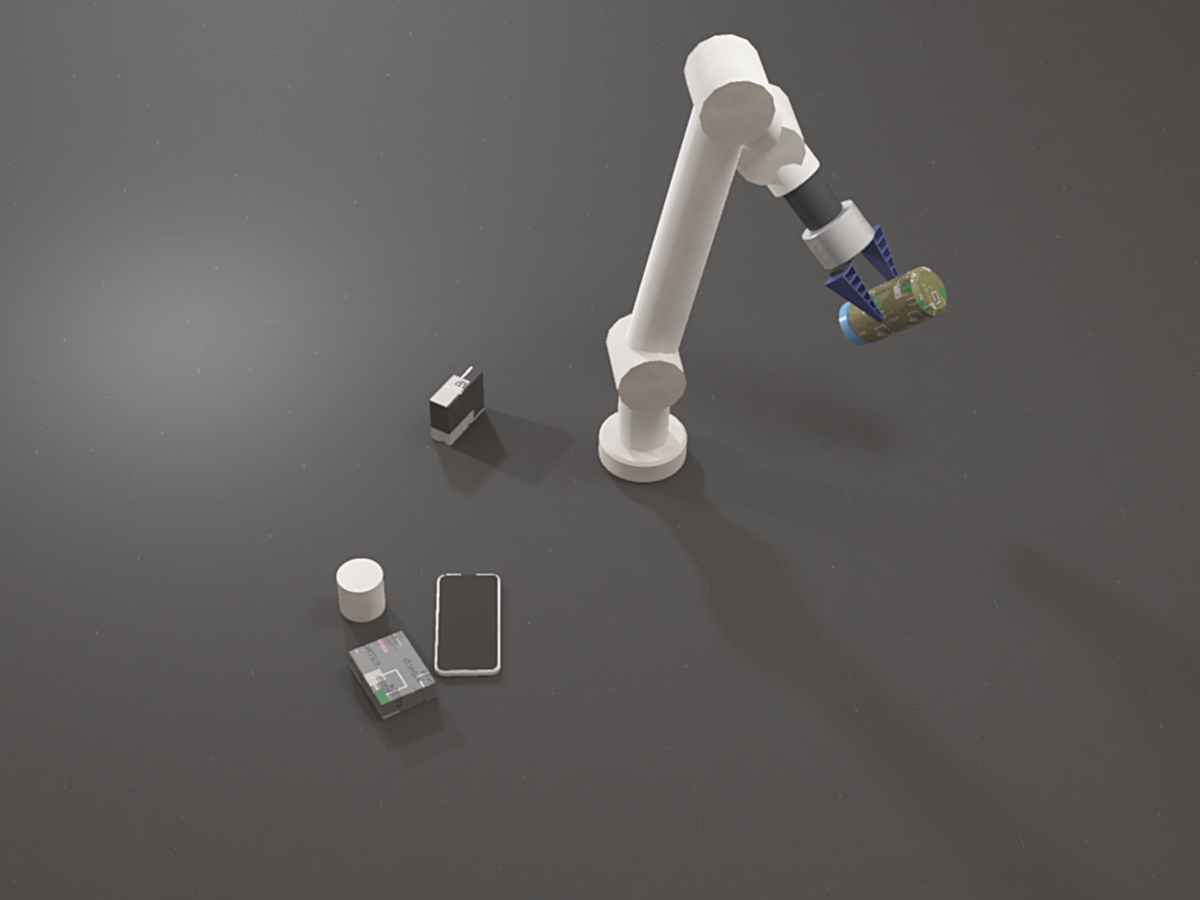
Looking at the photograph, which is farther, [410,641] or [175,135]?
[175,135]

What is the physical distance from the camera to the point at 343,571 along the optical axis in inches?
91.99

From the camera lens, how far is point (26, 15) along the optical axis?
3319 millimetres

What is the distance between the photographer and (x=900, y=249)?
2.888 m

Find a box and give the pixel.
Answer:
(392, 674)

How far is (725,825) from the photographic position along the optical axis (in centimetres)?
214.4

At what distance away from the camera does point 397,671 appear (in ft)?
7.415

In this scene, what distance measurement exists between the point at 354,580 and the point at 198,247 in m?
0.759

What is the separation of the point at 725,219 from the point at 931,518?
25.91 inches

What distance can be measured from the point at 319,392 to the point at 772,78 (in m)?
1.010

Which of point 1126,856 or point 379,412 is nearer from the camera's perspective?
point 1126,856

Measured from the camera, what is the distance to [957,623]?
236.1 centimetres

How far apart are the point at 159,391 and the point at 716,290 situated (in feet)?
2.567

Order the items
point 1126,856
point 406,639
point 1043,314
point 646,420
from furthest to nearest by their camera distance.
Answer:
point 1043,314 > point 646,420 > point 406,639 > point 1126,856

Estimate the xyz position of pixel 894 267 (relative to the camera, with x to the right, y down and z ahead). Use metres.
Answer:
(0.365, -0.226, 2.470)

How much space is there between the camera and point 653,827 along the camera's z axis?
2.141 metres

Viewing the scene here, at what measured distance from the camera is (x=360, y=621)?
92.45 inches

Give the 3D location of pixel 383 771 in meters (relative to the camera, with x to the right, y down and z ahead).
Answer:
(-0.238, 0.354, 2.190)
